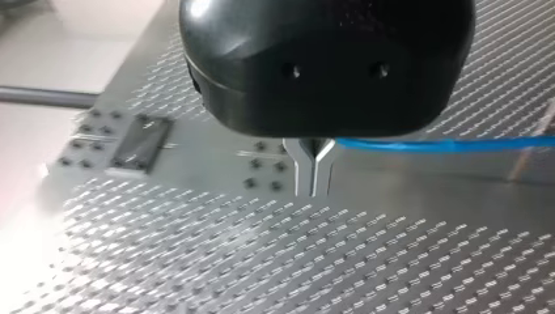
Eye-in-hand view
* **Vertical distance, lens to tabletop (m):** 0.367
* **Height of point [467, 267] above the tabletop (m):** 0.000
